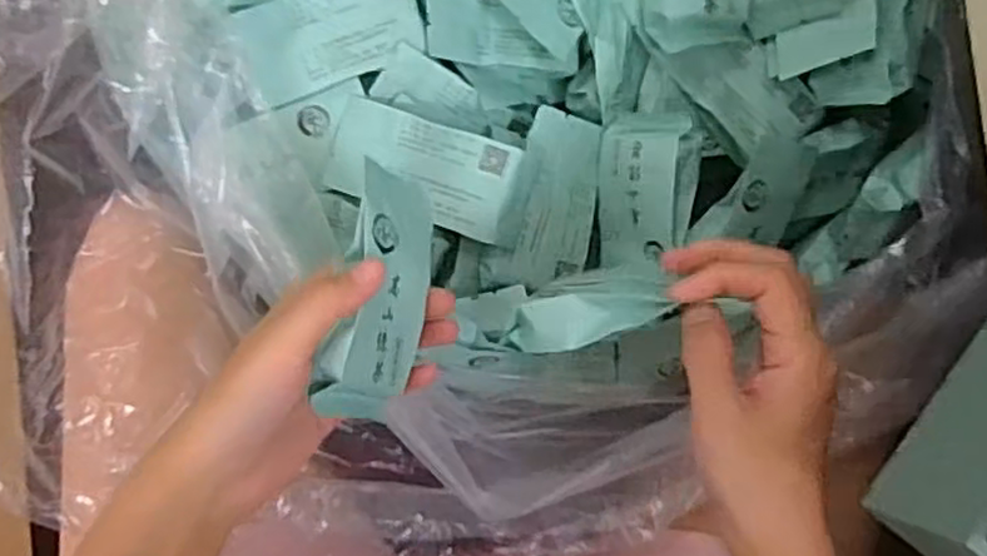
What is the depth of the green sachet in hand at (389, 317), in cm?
39.6
